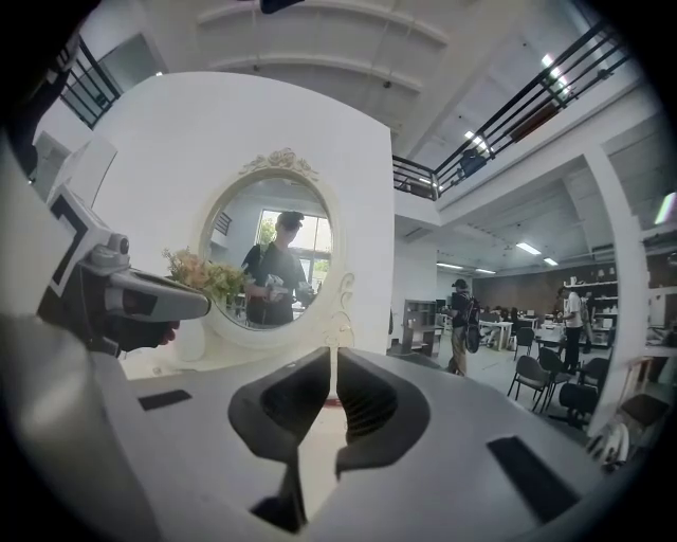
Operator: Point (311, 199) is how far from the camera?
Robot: Approx. 54.6 centimeters
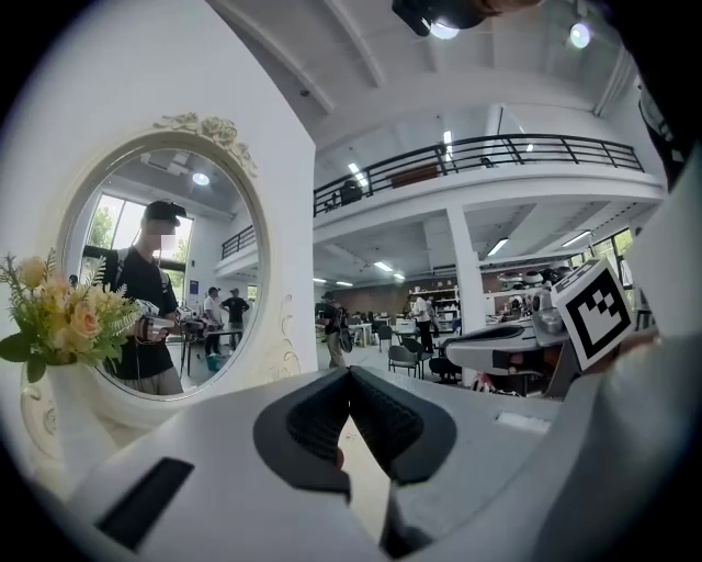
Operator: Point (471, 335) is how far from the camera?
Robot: Approx. 17.0 centimeters
